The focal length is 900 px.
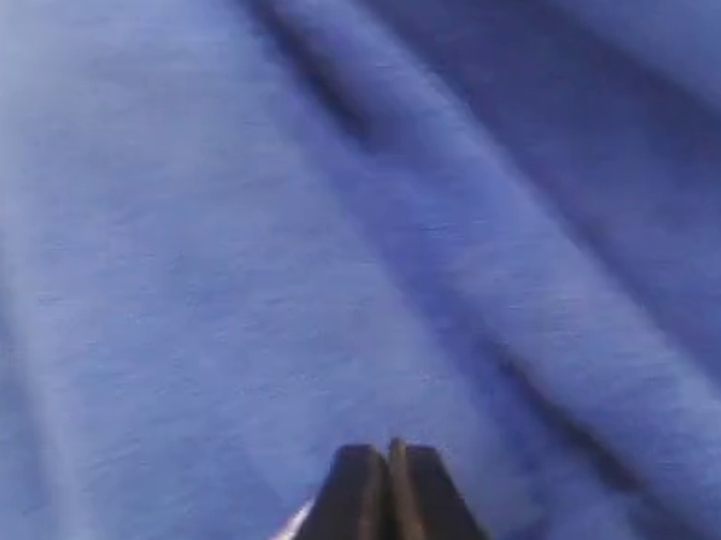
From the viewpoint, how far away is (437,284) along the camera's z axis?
0.440ft

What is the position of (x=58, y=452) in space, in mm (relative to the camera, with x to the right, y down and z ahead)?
(-44, 27, 135)

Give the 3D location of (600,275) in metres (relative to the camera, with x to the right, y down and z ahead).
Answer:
(0.038, 0.001, 0.142)

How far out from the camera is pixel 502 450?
13.4 cm

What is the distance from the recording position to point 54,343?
135 millimetres

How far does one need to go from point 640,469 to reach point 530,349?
25 millimetres

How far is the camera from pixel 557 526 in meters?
0.13

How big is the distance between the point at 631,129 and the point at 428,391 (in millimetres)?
60

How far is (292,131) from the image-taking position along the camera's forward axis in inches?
5.40

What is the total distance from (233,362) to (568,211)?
0.06 m

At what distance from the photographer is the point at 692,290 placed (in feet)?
0.50

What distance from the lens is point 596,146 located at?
6.13 inches

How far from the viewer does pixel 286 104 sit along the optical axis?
138 mm

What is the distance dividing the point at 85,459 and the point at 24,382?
0.02 metres

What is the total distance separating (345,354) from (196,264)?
0.085ft

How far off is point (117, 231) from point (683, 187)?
9.4 cm

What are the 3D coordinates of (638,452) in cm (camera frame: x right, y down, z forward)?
(4.1, 2.7, 13.5)

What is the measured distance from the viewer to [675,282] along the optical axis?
0.502ft
